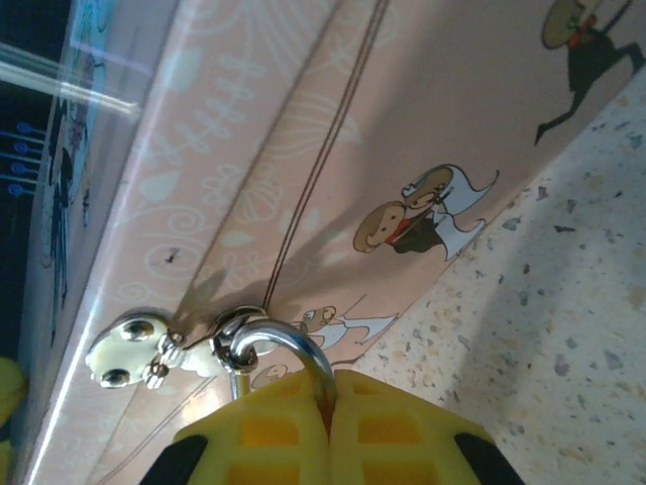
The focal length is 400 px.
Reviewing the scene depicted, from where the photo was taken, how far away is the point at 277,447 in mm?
61

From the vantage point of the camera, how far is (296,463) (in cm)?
5.8

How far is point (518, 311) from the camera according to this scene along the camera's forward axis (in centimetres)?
9.4

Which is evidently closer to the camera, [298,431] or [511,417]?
[298,431]

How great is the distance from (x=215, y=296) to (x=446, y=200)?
0.053m

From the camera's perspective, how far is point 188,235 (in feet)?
0.205

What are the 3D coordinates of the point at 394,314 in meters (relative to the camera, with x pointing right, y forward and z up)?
(0.021, 0.117, -0.020)

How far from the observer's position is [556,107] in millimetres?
79

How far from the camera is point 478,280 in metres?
0.103

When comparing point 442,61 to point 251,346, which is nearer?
point 442,61

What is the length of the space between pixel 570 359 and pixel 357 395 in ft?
0.154

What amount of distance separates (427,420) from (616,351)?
4.3 cm

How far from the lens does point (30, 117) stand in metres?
0.664

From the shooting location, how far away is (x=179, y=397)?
98 millimetres

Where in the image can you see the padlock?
(293, 349)

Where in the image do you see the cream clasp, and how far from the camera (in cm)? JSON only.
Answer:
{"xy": [136, 354], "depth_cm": 7.5}

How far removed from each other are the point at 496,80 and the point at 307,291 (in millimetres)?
56

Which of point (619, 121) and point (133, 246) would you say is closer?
point (133, 246)

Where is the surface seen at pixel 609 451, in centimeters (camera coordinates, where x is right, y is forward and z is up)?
(5.6, 7.7, -4.0)
